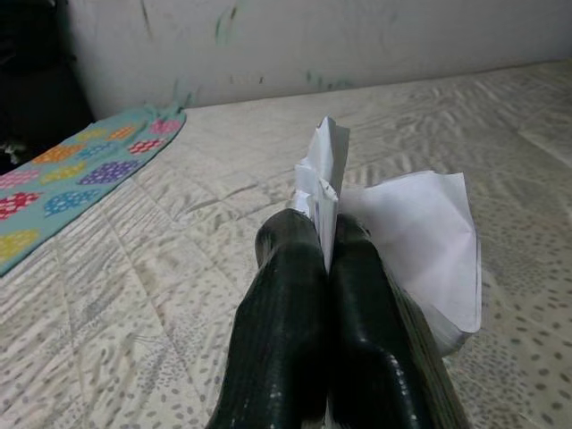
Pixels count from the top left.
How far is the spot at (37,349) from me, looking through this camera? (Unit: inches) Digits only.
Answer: 17.7
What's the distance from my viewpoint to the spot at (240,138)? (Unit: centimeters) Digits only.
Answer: 102.9
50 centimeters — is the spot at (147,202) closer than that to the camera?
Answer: no
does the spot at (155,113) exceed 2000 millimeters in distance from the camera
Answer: no
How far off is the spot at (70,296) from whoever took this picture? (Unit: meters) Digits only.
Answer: 0.532
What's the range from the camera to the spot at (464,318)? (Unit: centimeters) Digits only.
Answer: 8.8
